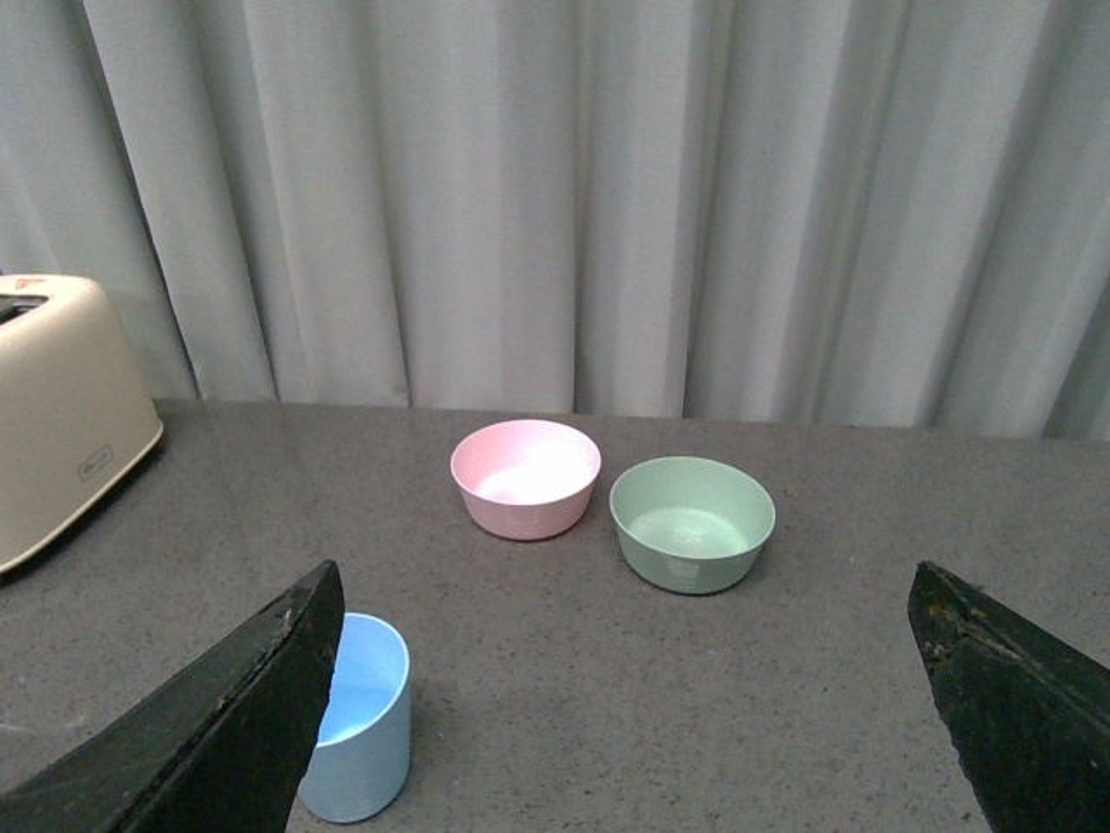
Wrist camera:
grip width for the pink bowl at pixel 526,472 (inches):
4
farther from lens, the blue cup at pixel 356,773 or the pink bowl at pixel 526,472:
pink bowl
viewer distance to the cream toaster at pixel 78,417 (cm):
54
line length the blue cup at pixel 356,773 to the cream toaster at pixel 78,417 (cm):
40
